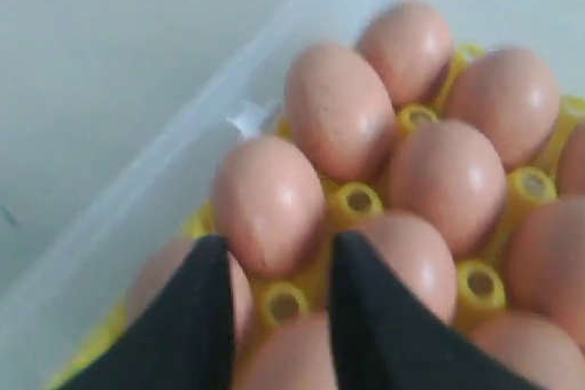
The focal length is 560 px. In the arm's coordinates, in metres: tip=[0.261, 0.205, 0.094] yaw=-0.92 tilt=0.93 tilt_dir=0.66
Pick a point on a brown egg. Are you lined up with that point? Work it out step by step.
Brown egg: at (291, 371)
Spot straight below the gripper: (275, 333)
Offset right in the picture ~ 0.005 m
Offset up in the picture ~ -0.011 m
Picture right, in the arm's axes = (cos(yaw), sin(yaw)) = (cos(-0.92), sin(-0.92)) = (0.606, -0.796)
Picture up, in the arm's axes = (-sin(yaw), cos(yaw)) = (0.796, 0.606)
Move = offset right * picture right + offset up * picture up = 0.005 * (0.606, -0.796) + (-0.011) * (0.796, 0.606) = (-0.006, -0.011) m
New position = tip + move = (0.261, 0.205) + (-0.006, -0.011) = (0.255, 0.194) m
Distance to move = sqrt((-0.006)**2 + (-0.011)**2) = 0.013 m
Lined up (within 0.02 m)? 0.013 < 0.02, so yes
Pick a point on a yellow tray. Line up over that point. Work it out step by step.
Yellow tray: at (353, 202)
Spot straight below the gripper: (275, 333)
Offset right in the picture ~ 0.030 m
Offset up in the picture ~ 0.051 m
Picture right, in the arm's axes = (cos(yaw), sin(yaw)) = (cos(-0.92), sin(-0.92)) = (0.606, -0.796)
Picture up, in the arm's axes = (-sin(yaw), cos(yaw)) = (0.796, 0.606)
Move = offset right * picture right + offset up * picture up = 0.030 * (0.606, -0.796) + 0.051 * (0.796, 0.606) = (0.059, 0.007) m
New position = tip + move = (0.261, 0.205) + (0.059, 0.007) = (0.320, 0.212) m
Distance to move = sqrt(0.059**2 + 0.007**2) = 0.059 m
Lined up before moving (within 0.02 m)? 0.059 >= 0.02, so no
